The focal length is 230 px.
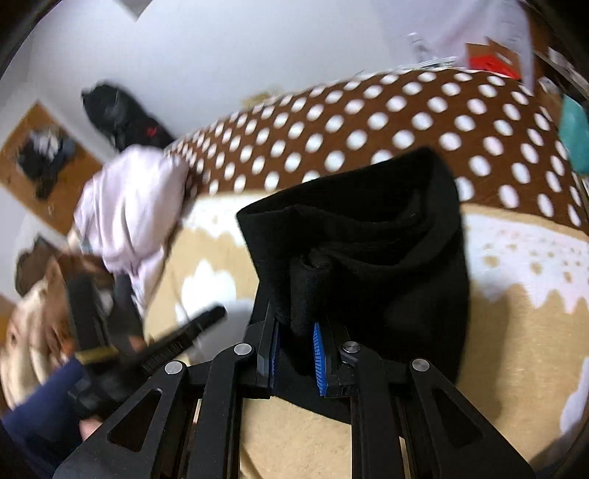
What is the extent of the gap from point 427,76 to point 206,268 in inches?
18.57

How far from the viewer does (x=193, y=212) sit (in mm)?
404

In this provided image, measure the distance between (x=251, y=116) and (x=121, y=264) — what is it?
0.396m

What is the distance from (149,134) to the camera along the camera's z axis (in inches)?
45.53

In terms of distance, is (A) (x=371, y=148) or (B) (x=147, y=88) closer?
(A) (x=371, y=148)

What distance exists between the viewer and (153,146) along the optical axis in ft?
3.887

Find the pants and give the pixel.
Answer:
[385, 250]

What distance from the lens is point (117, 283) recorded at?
36.0 cm

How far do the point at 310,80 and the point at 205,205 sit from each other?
34.08 inches

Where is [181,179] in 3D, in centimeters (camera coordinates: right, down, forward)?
(-21.5, -13.1, 38.5)

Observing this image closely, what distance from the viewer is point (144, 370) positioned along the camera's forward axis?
0.363ft

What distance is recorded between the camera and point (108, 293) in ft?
1.134

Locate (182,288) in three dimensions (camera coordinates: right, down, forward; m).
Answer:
(-0.183, 0.068, 0.339)

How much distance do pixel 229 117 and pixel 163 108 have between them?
1.192 meters

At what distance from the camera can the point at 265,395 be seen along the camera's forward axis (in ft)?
0.213

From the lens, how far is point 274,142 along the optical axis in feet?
1.133

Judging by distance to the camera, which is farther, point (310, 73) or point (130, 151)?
point (310, 73)

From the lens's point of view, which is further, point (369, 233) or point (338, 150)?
point (338, 150)
